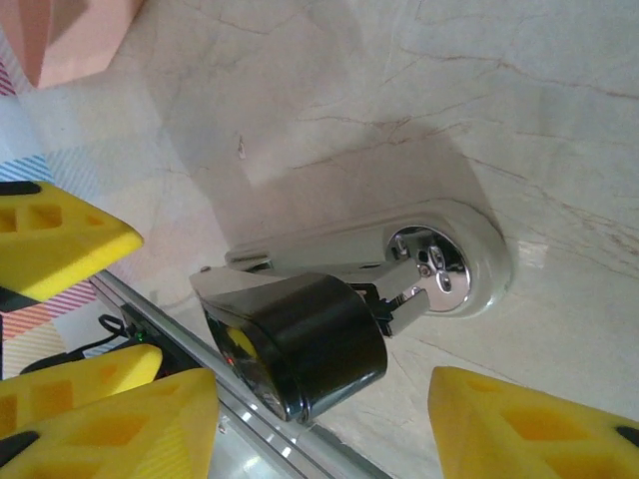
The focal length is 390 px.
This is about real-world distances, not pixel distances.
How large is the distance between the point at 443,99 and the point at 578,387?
0.282 ft

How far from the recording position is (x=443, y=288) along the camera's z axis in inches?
4.69

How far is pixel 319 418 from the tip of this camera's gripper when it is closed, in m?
0.15

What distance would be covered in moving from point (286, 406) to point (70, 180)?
0.51 meters

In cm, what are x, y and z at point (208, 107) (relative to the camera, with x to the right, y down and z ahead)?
(-5.1, -6.4, 18.7)

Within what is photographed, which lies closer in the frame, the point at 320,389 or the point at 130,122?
the point at 320,389

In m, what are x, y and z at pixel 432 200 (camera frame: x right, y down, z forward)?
(0.035, -0.012, 0.116)

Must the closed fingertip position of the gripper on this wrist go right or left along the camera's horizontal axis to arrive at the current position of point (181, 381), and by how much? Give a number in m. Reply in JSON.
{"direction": "left", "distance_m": 0.030}

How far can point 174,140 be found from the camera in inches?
8.93

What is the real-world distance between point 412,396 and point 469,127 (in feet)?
0.36

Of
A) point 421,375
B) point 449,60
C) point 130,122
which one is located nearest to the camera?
point 449,60

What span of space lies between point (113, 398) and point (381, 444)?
0.502 feet

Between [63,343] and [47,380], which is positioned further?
[63,343]

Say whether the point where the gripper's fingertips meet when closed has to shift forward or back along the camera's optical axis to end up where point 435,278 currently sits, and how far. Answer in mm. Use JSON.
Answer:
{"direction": "forward", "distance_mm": 26}

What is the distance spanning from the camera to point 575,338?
0.10 m

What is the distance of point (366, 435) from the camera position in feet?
0.65

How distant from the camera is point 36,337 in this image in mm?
644

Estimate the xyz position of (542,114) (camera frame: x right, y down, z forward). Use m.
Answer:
(0.051, -0.028, 0.087)

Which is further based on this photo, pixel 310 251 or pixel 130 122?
pixel 130 122

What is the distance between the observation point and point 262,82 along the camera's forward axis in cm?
15.2

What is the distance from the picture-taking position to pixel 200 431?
8.1 cm

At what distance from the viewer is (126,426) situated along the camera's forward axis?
0.235 feet

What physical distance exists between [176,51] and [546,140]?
6.72 inches

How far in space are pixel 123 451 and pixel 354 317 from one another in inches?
1.87

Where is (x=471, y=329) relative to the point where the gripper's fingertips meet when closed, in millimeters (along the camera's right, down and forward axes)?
(49, -7, 32)

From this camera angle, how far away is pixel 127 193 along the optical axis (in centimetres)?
33.1

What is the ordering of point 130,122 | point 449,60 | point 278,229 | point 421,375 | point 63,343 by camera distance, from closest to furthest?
1. point 449,60
2. point 421,375
3. point 278,229
4. point 130,122
5. point 63,343
